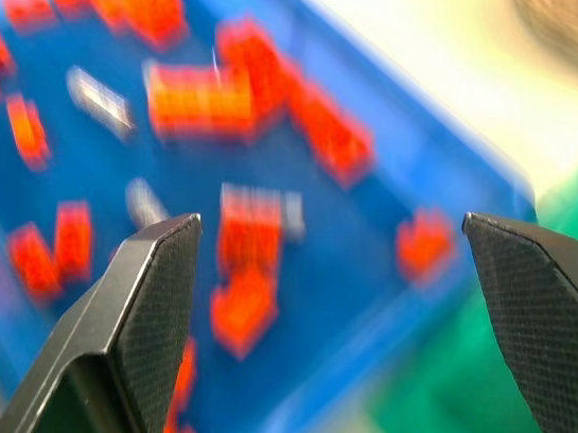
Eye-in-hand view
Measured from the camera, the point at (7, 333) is 15.0 cm away.
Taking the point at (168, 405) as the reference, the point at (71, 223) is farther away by 12.3 cm.
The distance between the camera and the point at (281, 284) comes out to 20.4 cm.
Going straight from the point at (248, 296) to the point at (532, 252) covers 13.6 cm.
